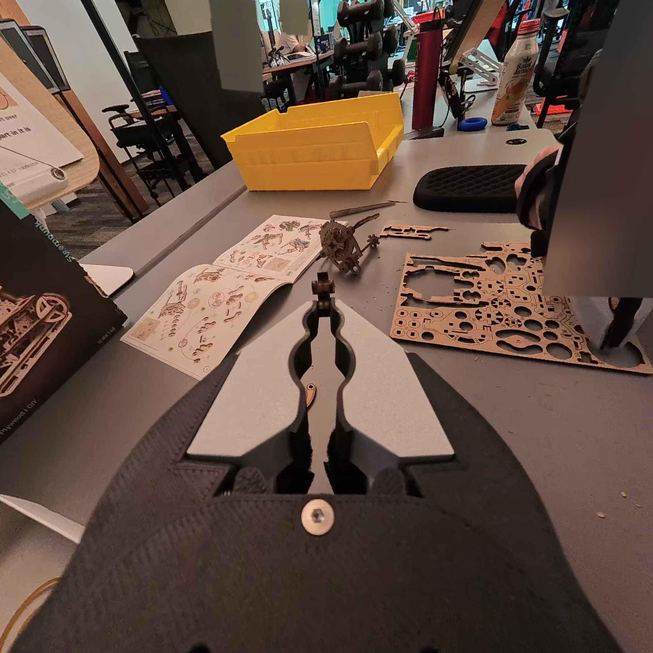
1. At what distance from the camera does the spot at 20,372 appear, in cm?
Looks like 23.9 cm.
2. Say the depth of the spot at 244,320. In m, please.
I'd estimate 0.280 m.
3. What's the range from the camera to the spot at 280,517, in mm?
Somewhere near 50 mm.
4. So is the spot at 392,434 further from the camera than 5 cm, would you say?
Yes.
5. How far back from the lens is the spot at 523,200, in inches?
Maybe 9.1 in.
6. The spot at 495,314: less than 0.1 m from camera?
No.
